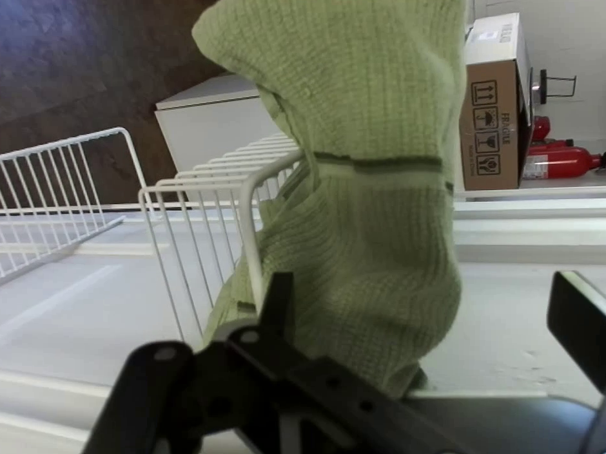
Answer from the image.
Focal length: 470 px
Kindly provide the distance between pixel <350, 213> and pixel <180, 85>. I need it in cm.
129.2 cm
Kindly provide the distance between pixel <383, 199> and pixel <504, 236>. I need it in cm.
25.3 cm
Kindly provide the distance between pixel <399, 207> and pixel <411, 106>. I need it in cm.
3.2 cm
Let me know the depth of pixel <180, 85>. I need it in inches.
52.7 in
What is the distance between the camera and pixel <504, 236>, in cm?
36.6 cm
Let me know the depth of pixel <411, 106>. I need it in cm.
14.5 cm
